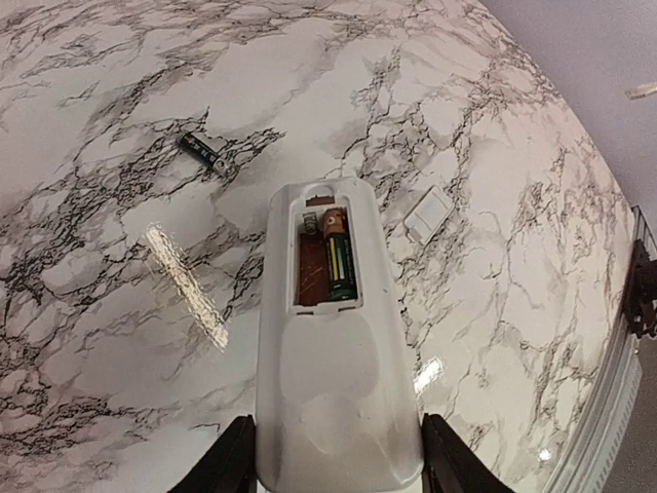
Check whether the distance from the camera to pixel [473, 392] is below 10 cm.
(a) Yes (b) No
(b) No
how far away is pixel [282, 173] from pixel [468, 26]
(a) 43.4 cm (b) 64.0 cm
(a) 43.4 cm
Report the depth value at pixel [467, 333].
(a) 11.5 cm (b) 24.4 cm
(b) 24.4 cm
